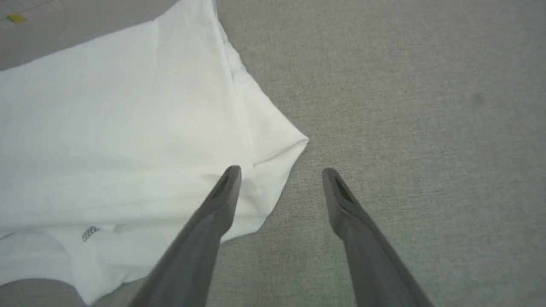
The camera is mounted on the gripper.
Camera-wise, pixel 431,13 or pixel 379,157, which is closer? Pixel 379,157
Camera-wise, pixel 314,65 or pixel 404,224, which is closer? Pixel 404,224
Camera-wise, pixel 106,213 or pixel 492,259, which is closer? Pixel 492,259
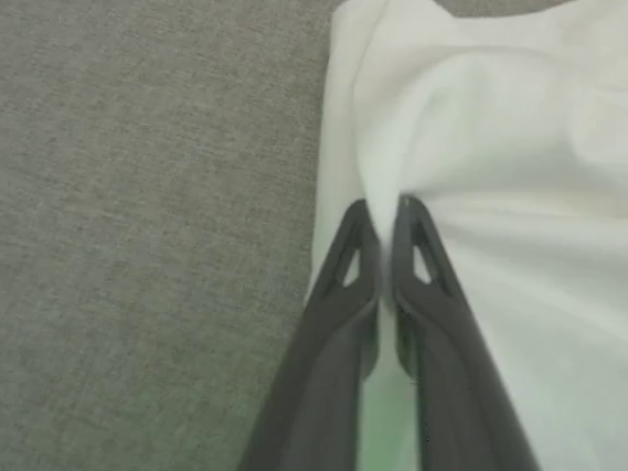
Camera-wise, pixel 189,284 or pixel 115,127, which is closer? Pixel 189,284
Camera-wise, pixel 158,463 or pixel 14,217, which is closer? Pixel 158,463
